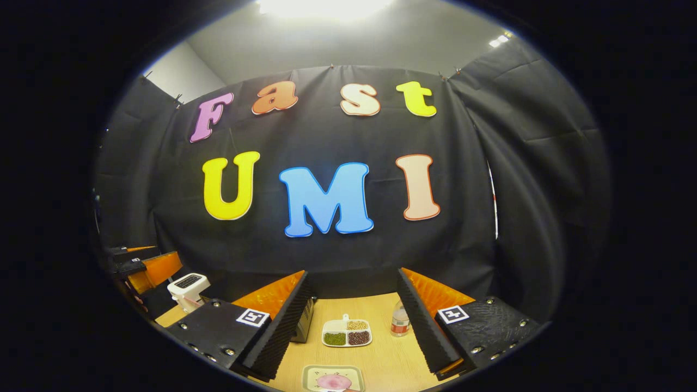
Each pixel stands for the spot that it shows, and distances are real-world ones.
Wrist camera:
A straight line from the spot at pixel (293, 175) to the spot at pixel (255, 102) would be 46.7 cm long.
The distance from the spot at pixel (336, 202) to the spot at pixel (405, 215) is 25.8 cm.
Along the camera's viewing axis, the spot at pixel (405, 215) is 62.1 cm out.
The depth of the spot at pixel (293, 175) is 59.9 cm.
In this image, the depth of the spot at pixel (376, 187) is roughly 61.8 cm.
